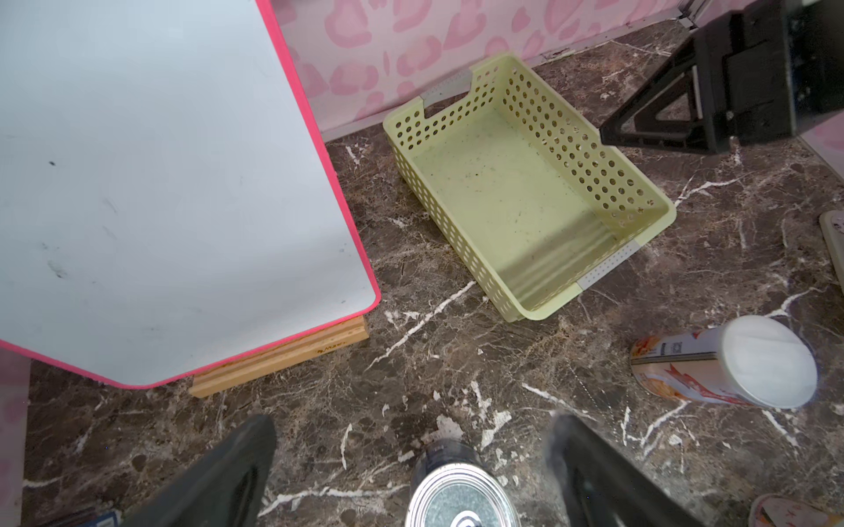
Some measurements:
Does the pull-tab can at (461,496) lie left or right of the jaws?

Pretty sure it's right.

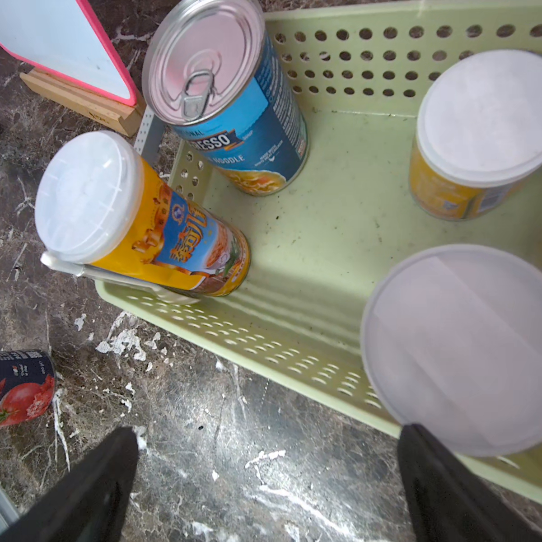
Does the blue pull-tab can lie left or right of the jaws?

Pretty sure it's left.

